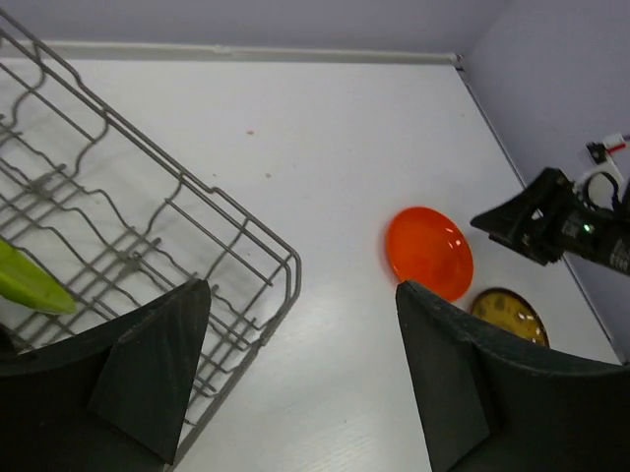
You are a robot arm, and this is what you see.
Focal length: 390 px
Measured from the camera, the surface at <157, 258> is 42.2 cm away.
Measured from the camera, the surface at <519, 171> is 79.5 cm away.
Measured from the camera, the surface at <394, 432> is 45.2 cm away.
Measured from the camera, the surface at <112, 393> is 7.9 cm away.
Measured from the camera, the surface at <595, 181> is 43.3 cm away.
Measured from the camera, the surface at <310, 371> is 44.1 cm away.
